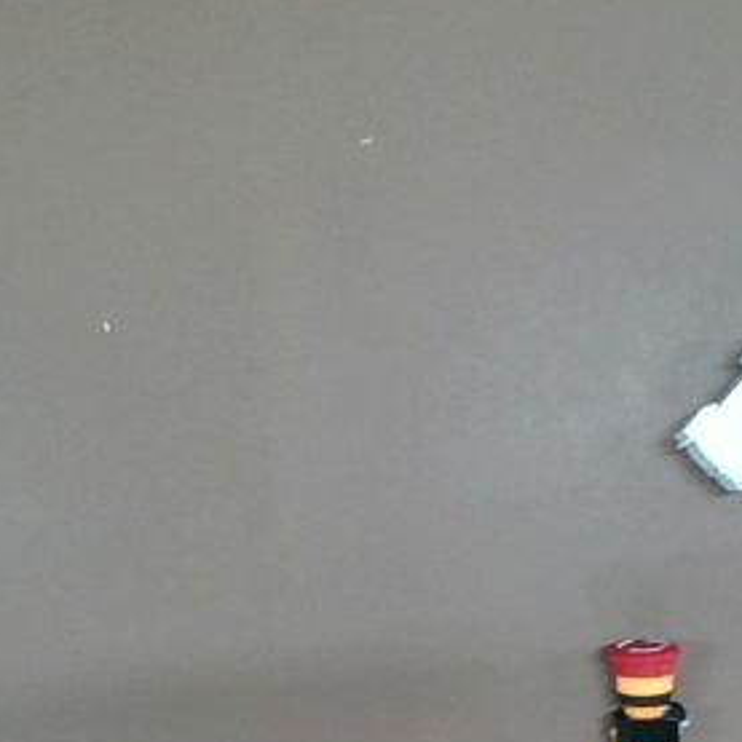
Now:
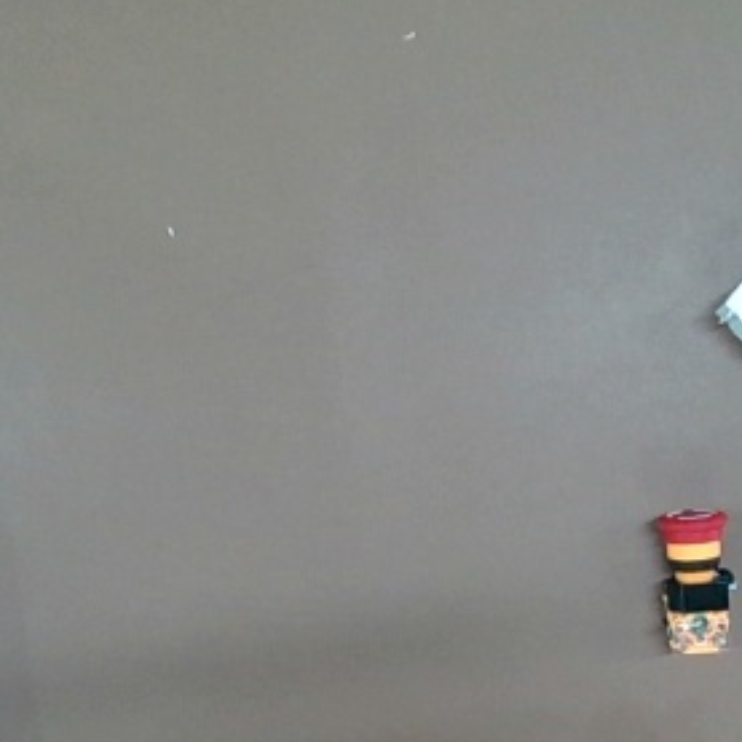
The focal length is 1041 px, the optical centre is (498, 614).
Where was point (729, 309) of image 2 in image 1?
[688, 435]
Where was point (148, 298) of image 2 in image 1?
[79, 394]
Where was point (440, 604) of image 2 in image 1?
[375, 728]
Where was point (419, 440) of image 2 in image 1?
[359, 555]
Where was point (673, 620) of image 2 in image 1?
out of view
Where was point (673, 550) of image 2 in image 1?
[623, 683]
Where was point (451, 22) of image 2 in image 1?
[410, 130]
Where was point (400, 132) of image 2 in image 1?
[353, 237]
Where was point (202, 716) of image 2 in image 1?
out of view
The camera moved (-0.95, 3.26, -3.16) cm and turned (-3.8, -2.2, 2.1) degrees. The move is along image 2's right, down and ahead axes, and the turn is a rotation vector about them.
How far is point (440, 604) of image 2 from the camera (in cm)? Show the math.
Same point in image 1: (375, 728)
Lens distortion: small
With the camera's turn undone = (375, 728) rotated by (3.8, 2.2, -2.1) degrees = (419, 662)
Shift in y = 662 - 604 = 58 px
Pixels from centre = 662 - 614 = 48 px
Depth = (focal length × move down - pixels from centre × move ahead) / shift = (1041 × 3.26 - 48 × (-3.16)) / 58 = (3393.66 - (-151.68)) / 58 = 3545.34 / 58 = 61.1 cm
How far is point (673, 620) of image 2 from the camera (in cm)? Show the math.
Same point in image 1: out of view, so can't triangulate
Depth ≈ 57.2 cm
